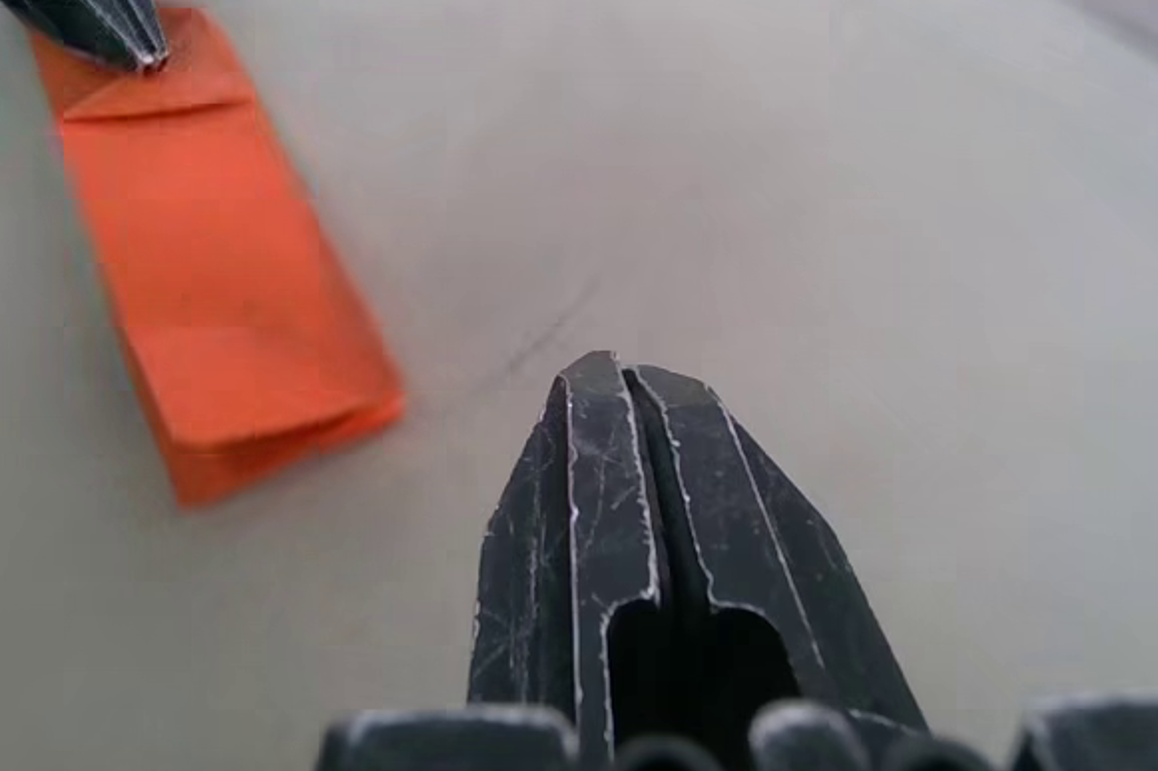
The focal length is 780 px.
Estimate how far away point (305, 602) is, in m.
0.108
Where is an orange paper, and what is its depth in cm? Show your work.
Location: (262, 365)
Endpoints: (105, 275), (306, 199)
Span in the image = sqrt((306 - 105)**2 + (275 - 199)**2) = 215 px
Actual span ~ 3.6 cm
Distance from the camera = focal length * actual span / span in the image = 780 * 3.6 / 215 = 13.1 cm
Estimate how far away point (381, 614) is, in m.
0.108
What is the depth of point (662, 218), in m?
0.159
